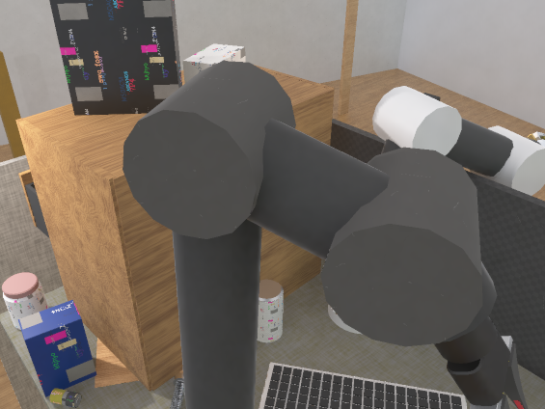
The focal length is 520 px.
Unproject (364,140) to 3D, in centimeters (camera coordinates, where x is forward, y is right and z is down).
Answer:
(114.6, 19.8, -13.9)

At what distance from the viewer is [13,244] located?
140.8cm

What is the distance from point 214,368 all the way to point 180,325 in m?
0.055

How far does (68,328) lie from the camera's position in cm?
89.0

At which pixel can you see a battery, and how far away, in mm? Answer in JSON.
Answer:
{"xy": [66, 397], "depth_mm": 906}

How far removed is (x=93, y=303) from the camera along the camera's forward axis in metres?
0.989

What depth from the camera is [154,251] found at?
0.820 metres

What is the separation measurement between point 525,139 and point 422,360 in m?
0.461

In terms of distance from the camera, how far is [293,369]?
0.981m

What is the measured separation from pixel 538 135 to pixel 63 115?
96.0 centimetres

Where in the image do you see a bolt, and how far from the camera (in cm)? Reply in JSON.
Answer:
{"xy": [177, 399], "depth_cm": 90.8}

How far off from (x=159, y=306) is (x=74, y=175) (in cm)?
26.4

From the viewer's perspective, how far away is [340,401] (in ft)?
3.040

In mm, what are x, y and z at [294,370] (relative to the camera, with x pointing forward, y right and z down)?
(980, 42, 318)

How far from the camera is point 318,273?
1.251 meters

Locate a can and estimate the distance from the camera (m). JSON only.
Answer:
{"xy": [270, 311], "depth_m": 1.009}

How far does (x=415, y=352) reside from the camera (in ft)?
3.436

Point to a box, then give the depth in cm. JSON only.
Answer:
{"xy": [58, 346], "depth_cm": 89.6}
